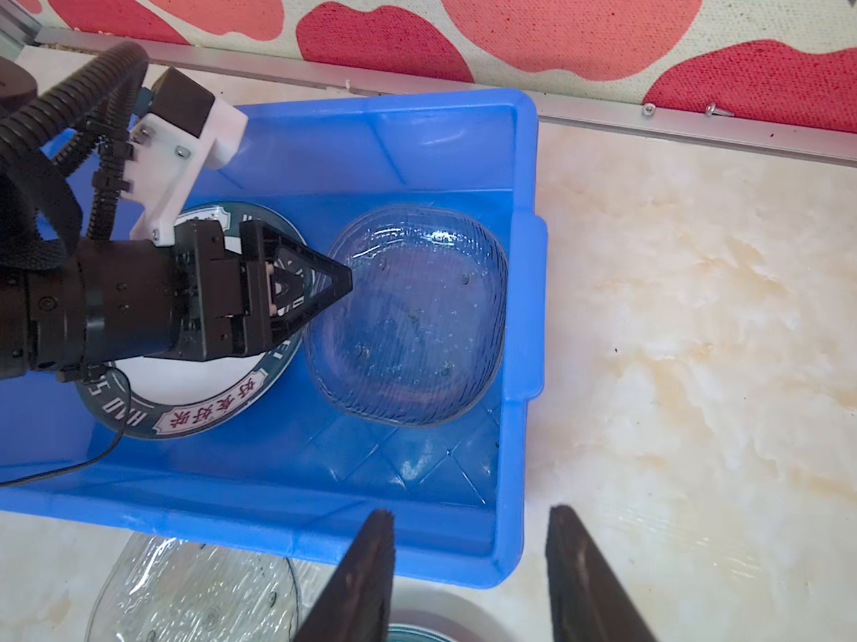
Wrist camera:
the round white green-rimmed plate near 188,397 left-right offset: 200 mm left.
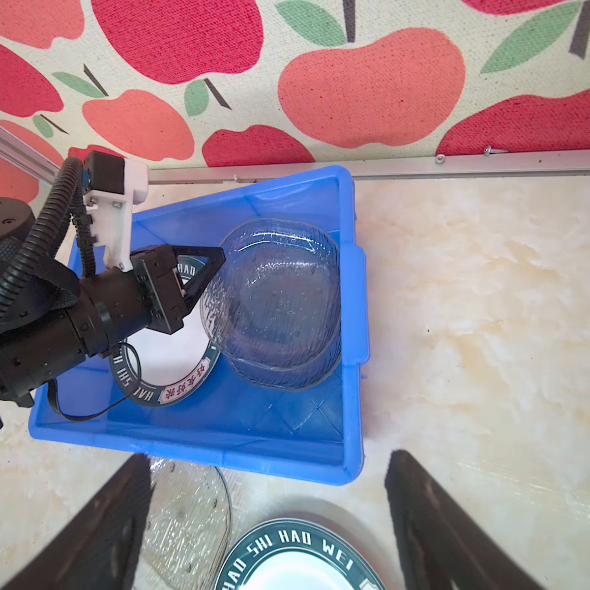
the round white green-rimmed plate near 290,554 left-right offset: 23 mm right.
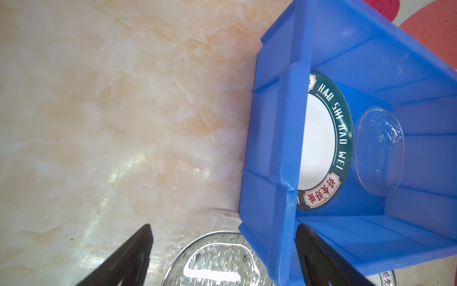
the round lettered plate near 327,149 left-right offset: 166 mm right.
